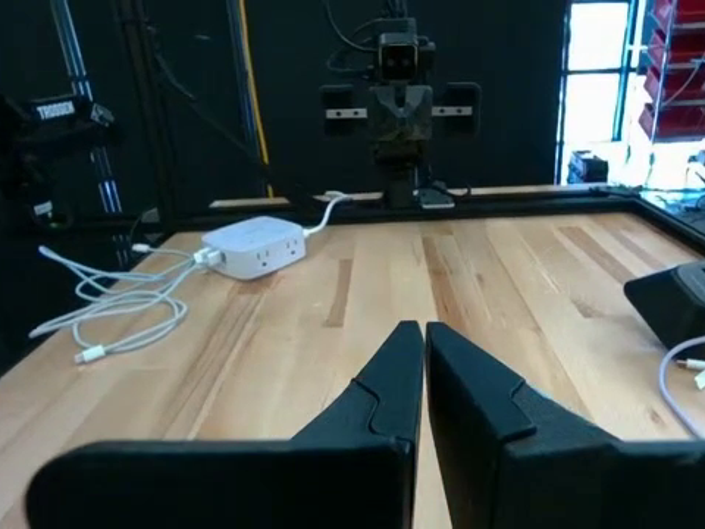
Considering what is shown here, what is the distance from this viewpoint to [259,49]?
57.19 inches

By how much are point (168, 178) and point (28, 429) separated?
0.47 metres

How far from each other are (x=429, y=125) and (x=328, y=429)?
1.709ft

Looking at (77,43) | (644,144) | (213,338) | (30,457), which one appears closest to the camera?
(30,457)

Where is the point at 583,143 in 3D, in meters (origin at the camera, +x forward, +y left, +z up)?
(3.483, -1.755, 0.919)

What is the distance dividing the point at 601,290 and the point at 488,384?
0.46 m

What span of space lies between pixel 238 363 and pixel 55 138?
584mm

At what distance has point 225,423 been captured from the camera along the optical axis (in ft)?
1.14

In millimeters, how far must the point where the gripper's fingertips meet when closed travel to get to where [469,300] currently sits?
380

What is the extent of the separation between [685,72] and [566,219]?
11.742ft

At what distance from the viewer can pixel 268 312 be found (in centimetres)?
49.4

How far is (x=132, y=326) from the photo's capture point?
491mm

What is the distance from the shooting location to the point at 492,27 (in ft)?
4.75

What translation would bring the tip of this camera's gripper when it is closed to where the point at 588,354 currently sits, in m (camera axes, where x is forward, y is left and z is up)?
(0.267, -0.174, -0.056)

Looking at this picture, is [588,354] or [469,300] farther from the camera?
[469,300]

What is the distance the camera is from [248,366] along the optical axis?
1.342ft

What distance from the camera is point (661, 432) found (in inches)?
11.53

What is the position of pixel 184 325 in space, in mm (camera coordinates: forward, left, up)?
(485, 165, -60)

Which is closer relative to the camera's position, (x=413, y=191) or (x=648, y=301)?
(x=648, y=301)

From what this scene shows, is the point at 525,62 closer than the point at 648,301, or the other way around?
the point at 648,301

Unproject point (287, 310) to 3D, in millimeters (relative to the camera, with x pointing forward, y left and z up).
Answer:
(493, 65, -47)

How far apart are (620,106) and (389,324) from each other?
371.2 centimetres

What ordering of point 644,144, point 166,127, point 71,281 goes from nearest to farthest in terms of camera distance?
1. point 71,281
2. point 166,127
3. point 644,144

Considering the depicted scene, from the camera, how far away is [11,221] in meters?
0.81

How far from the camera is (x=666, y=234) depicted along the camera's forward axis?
589 millimetres

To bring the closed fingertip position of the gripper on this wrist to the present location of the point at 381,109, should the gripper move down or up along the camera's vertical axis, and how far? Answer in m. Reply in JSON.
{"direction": "up", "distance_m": 0.191}

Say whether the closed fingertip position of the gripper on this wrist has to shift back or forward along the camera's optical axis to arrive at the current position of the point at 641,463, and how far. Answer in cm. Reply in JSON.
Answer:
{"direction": "back", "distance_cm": 7.5}
